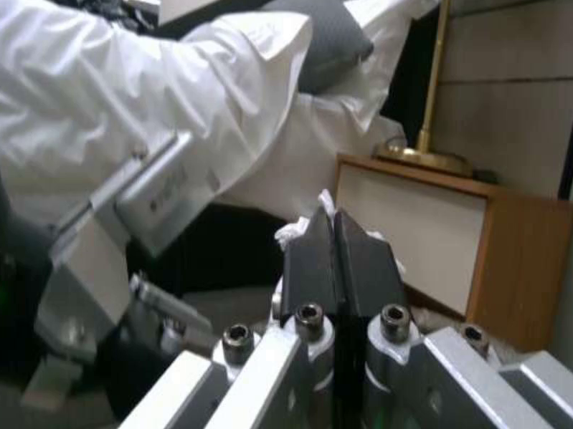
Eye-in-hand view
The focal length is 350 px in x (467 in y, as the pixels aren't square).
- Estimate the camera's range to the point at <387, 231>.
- 66.9 centimeters, roughly.
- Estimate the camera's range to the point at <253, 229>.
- 75.7 centimeters, roughly.
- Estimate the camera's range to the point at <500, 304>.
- 53.3 centimeters, roughly.
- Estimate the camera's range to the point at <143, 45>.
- 57.7 centimeters, roughly.
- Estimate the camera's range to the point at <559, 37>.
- 71.0 centimeters, roughly.
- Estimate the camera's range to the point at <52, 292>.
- 19.0 centimeters, roughly.
